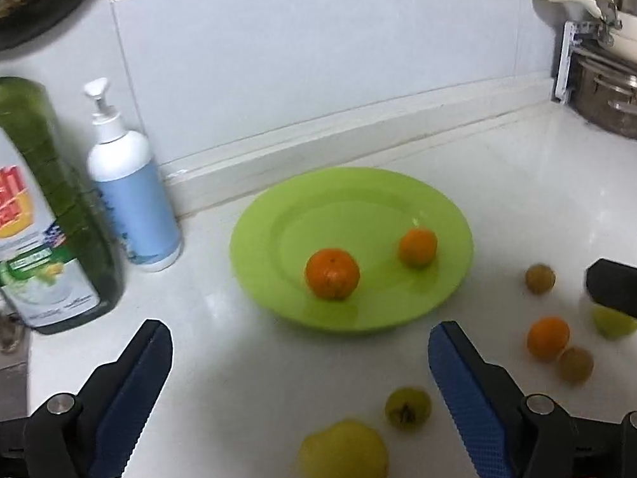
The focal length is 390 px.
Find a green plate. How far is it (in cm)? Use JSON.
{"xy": [388, 196], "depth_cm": 40.4}
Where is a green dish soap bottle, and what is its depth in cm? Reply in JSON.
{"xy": [14, 196], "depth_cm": 22.4}
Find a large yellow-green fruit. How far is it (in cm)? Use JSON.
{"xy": [345, 459], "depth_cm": 17.3}
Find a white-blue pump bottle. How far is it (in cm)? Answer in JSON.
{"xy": [133, 191], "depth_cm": 30.4}
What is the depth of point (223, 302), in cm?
32.7
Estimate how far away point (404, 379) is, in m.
0.252
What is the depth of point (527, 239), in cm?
34.8
